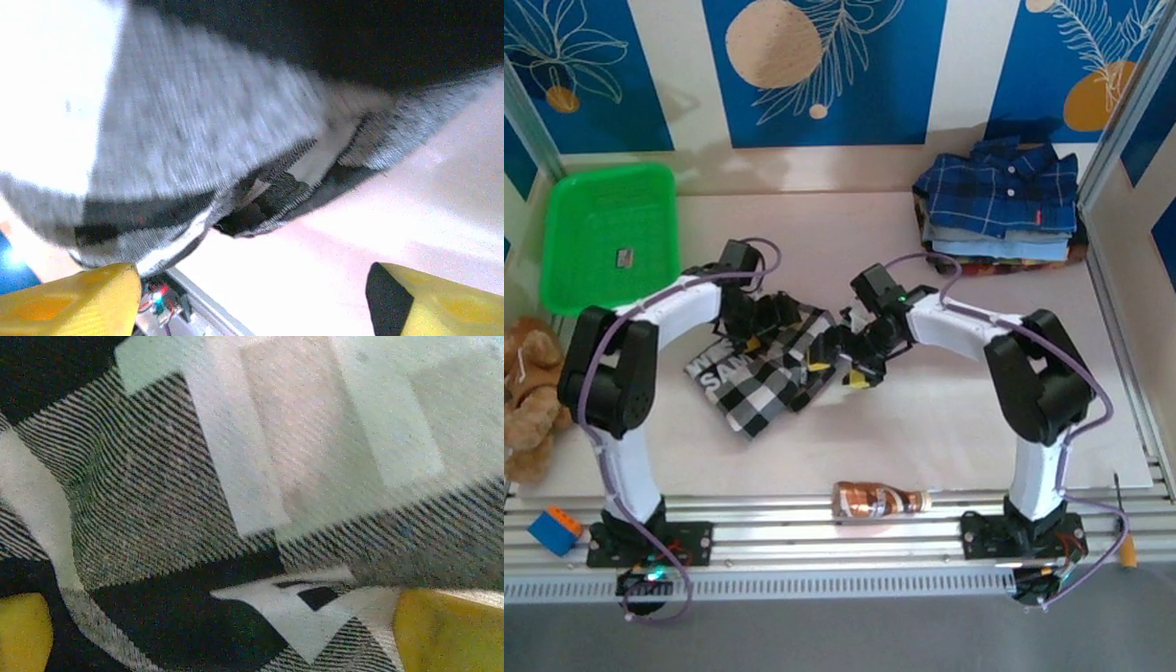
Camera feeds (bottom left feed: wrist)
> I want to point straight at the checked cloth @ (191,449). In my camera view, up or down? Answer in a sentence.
The gripper, to aim squarely at the checked cloth @ (191,449), must move in the image up.
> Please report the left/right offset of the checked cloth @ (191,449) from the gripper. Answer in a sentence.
Taken left-right from the claw, the checked cloth @ (191,449) is located 0.5 centimeters to the left.
